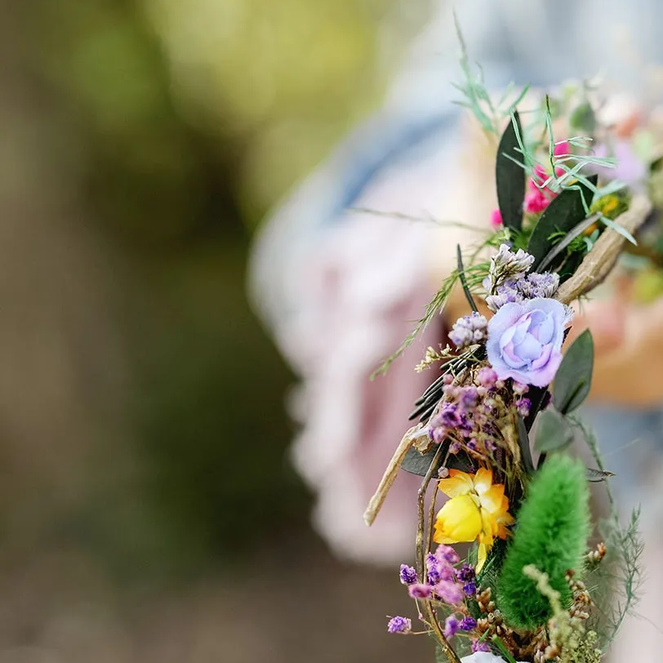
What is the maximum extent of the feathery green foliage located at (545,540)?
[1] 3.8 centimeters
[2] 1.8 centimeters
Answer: 1
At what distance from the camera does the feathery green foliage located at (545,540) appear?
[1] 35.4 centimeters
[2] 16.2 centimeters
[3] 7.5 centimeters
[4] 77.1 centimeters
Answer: 1
